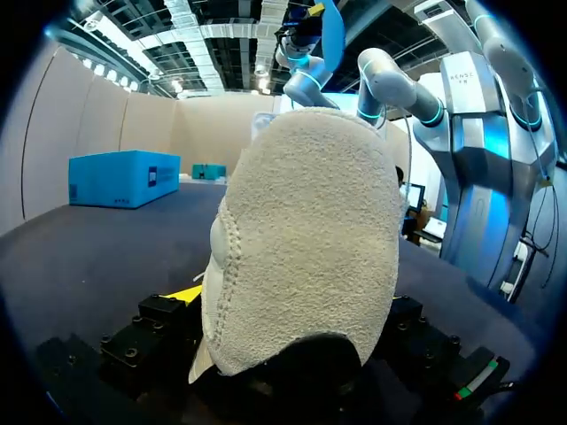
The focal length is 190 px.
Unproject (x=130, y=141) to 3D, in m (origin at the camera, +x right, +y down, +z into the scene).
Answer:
(-1.970, -0.987, 1.694)

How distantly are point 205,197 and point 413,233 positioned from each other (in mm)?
2136

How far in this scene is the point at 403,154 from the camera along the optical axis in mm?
2348

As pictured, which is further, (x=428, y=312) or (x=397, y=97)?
(x=397, y=97)

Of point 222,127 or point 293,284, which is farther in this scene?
point 222,127

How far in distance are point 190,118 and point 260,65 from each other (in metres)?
3.330

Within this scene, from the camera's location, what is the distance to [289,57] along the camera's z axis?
428 mm

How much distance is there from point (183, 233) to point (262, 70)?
18.415ft

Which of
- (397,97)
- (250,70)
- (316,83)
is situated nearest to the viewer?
(397,97)

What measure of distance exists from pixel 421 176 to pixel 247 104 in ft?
8.889

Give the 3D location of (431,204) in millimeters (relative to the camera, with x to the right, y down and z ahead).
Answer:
(2068, -167, 1995)

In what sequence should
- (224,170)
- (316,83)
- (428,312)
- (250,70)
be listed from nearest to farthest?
1. (428,312)
2. (316,83)
3. (224,170)
4. (250,70)

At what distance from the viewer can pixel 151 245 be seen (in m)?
0.207

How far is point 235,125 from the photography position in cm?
222.5

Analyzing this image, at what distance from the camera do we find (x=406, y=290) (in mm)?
173

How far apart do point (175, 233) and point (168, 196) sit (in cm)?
36.3

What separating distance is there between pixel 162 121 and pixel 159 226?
106.12 inches

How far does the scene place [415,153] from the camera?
2.318 metres

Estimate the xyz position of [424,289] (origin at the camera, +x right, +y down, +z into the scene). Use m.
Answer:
(0.181, 0.092, 0.173)

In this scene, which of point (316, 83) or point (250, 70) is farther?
point (250, 70)

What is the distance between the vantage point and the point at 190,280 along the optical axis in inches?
6.30

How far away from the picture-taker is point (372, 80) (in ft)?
1.152

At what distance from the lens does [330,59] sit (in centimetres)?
27.0
